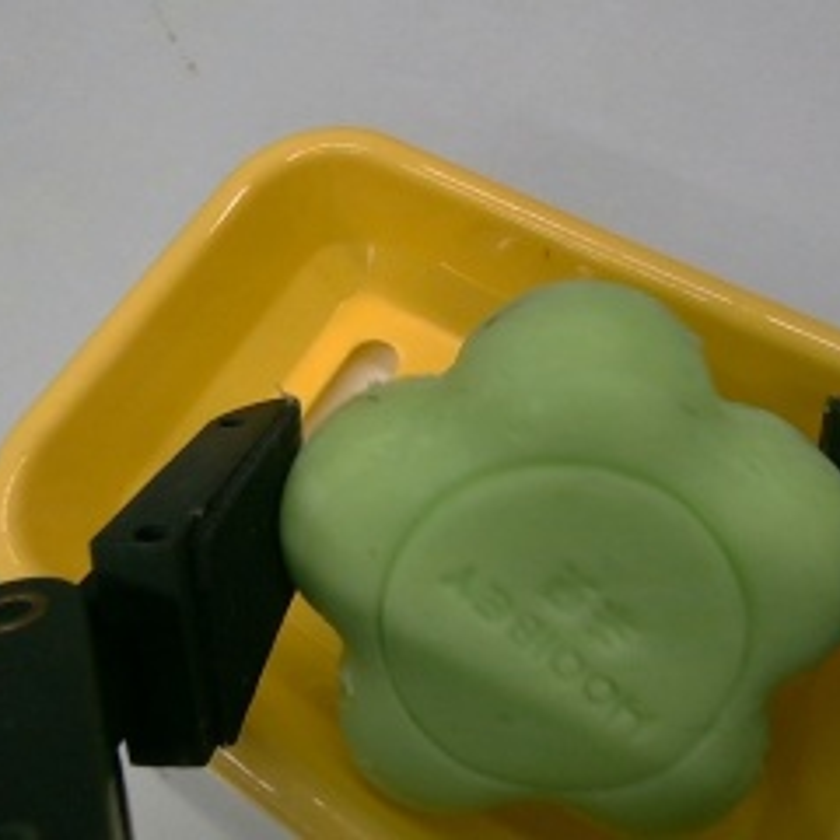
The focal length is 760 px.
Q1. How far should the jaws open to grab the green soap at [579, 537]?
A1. About 0.052 m

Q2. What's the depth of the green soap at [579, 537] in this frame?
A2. About 0.068 m

